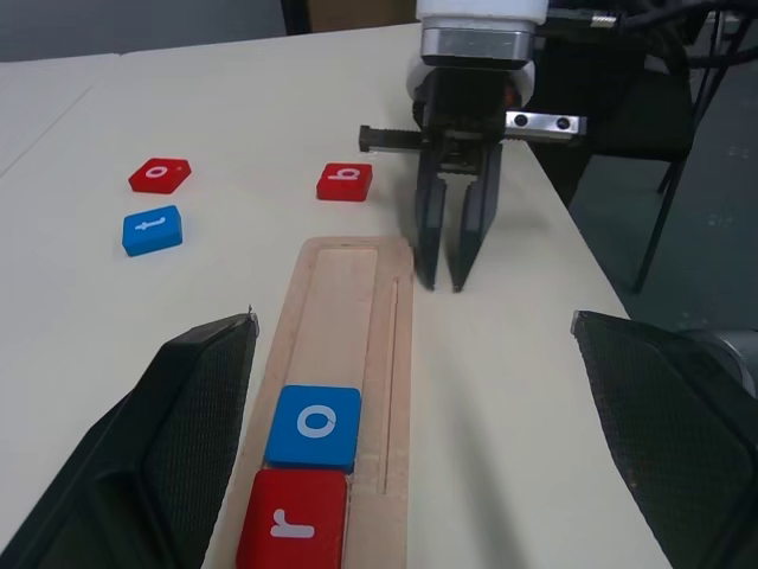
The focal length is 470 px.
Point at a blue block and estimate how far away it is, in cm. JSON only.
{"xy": [314, 427], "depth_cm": 15.8}
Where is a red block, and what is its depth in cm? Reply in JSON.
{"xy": [293, 530], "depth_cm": 13.3}
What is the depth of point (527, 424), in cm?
16.8
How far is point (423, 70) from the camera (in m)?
0.211
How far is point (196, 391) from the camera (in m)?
0.071
